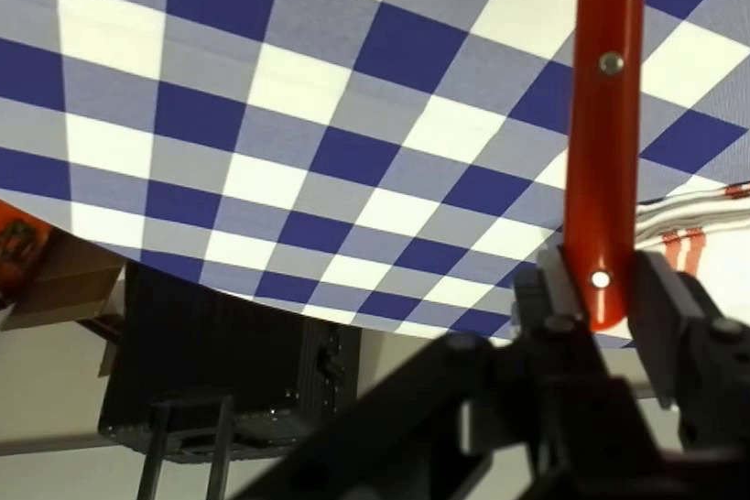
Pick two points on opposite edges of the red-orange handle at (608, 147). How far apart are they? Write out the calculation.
Actual size ≈ 1.6 cm
Opposite edges: (569, 146), (637, 149)
Size in the image = sqrt((637 - 569)^2 + (149 - 146)^2) = 68 px
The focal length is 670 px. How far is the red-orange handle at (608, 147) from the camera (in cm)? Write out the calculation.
Depth = focal length * actual size / size in the image = 670 * 1.6 / 68 = 15.8 cm
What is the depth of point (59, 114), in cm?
33.3
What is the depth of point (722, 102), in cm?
32.5
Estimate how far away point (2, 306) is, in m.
1.382
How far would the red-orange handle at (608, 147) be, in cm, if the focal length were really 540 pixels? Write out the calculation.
Depth = focal length * actual size / size in the image = 540 * 1.6 / 68 = 12.7 cm
